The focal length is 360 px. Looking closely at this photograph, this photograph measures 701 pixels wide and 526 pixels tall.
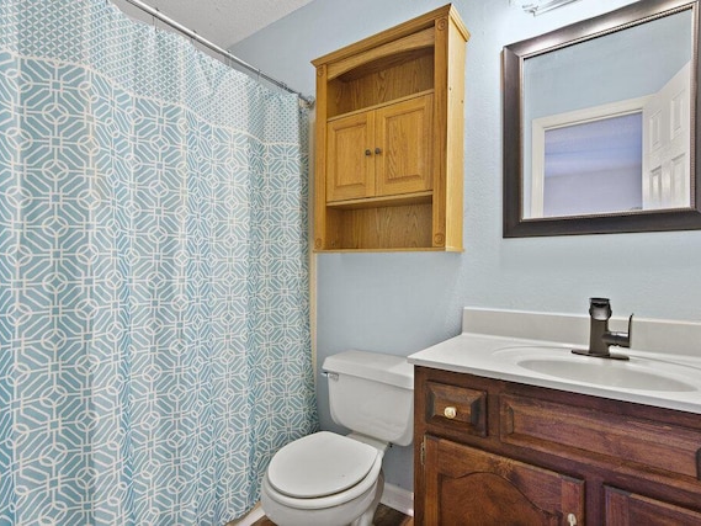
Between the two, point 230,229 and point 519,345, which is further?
point 230,229

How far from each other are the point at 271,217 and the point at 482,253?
1013 millimetres

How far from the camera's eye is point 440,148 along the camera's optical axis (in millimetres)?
1375

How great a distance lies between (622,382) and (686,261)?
432 mm

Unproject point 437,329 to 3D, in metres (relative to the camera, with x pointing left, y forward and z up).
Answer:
(-0.38, 1.57, -0.29)

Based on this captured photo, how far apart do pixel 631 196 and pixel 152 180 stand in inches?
65.4

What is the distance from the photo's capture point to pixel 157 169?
135 centimetres

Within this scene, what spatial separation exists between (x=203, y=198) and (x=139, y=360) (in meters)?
0.66

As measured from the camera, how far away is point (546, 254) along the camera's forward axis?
52.0 inches

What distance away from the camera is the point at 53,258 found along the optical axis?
1086mm

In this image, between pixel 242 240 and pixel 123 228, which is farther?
pixel 242 240

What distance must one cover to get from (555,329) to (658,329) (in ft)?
0.94

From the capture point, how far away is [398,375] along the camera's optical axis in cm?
142

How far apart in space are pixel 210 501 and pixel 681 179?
6.72 feet

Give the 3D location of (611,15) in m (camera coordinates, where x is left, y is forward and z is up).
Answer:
(-0.88, 1.20, 0.83)

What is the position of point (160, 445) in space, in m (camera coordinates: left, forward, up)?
(0.69, 1.33, -0.67)

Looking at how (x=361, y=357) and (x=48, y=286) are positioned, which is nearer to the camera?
(x=48, y=286)

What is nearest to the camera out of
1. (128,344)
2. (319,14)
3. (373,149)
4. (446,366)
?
(446,366)

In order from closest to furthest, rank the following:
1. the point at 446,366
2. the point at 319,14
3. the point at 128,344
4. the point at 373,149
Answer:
the point at 446,366, the point at 128,344, the point at 373,149, the point at 319,14

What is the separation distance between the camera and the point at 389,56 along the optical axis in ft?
5.13

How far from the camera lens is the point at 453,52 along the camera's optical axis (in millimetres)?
1394

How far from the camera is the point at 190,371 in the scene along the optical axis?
4.64 ft

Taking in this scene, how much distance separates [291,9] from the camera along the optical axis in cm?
207
